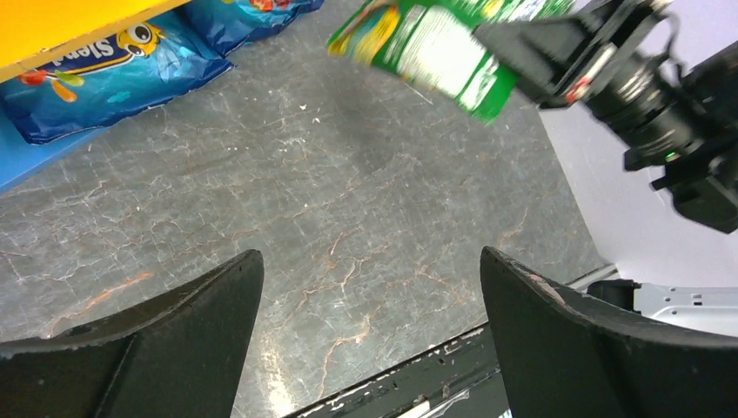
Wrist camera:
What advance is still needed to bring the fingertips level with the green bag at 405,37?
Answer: 21.7 centimetres
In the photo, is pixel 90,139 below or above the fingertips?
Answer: above
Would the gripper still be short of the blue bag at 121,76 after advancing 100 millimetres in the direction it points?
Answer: yes
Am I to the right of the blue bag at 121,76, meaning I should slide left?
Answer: yes
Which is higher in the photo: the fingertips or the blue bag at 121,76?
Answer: the blue bag at 121,76
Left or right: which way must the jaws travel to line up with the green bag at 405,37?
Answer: right
